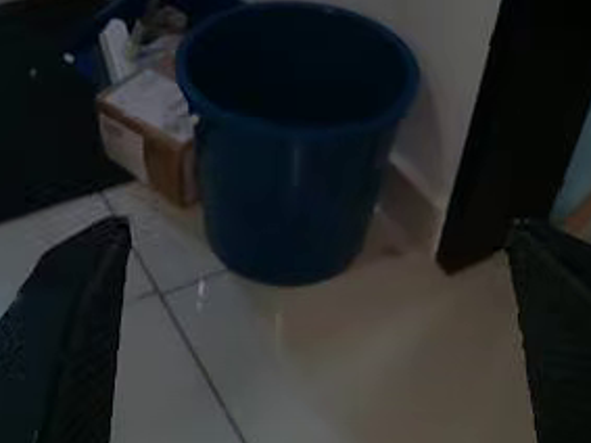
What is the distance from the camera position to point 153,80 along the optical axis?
3.657 ft

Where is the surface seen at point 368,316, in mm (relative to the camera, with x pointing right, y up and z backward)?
(83, -108, -1014)

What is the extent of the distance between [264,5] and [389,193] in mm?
287

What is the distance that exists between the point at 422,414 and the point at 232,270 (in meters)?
0.28

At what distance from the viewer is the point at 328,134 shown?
0.85 meters

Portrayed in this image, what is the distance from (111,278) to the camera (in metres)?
0.10

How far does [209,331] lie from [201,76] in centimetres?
29.0

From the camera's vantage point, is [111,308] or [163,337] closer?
[111,308]

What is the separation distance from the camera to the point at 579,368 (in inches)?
3.52

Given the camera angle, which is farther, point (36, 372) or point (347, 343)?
point (347, 343)

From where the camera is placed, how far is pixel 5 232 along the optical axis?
1064 mm

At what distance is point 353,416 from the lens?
924 mm

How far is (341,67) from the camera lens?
1.02 m

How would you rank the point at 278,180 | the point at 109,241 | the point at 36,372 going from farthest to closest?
the point at 278,180, the point at 109,241, the point at 36,372

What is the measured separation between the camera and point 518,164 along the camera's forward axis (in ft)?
3.24

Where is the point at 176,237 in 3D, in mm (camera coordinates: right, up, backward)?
(-151, -19, -1080)

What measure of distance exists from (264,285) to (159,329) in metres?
0.14

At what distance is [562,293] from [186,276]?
3.138ft

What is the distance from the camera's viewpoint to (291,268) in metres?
1.01

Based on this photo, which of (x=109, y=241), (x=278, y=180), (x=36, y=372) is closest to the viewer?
(x=36, y=372)

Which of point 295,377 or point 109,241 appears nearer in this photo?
point 109,241

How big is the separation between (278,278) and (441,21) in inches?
13.77

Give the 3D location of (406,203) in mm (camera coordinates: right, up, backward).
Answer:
(135, 24, -1074)
